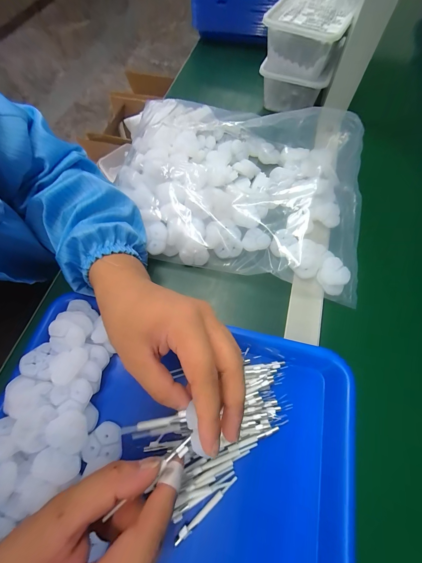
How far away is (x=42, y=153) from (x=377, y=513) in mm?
951

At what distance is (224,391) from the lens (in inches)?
7.20

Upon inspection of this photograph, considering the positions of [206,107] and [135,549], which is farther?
[206,107]

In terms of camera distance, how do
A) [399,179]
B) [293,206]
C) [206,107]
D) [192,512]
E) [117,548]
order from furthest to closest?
[399,179] > [206,107] > [293,206] > [192,512] > [117,548]

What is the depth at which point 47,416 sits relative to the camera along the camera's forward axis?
0.229 meters

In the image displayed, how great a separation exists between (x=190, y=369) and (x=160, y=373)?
33 mm

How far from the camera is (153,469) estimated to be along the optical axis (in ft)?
0.529

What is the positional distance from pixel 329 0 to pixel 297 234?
0.364 metres

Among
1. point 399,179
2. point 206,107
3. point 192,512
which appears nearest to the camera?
point 192,512

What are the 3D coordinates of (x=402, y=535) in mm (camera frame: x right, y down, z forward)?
(421, 557, 532)

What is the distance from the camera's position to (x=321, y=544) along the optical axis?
0.223 metres

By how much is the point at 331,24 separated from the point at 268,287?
1.318 feet

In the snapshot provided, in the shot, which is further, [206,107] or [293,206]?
[206,107]

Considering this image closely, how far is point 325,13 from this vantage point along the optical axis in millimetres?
347

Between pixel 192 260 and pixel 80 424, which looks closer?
pixel 80 424

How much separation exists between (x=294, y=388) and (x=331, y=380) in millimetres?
41

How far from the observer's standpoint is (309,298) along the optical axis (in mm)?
302

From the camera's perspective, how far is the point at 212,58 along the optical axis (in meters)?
0.540

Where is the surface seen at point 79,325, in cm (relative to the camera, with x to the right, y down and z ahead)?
(-13.7, 4.6, 25.3)

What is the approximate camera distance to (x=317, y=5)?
13.52 inches

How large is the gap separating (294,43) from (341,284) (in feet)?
1.156

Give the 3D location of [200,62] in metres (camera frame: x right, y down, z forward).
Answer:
(-0.023, -0.488, 0.541)

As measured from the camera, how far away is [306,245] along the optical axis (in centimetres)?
30.5
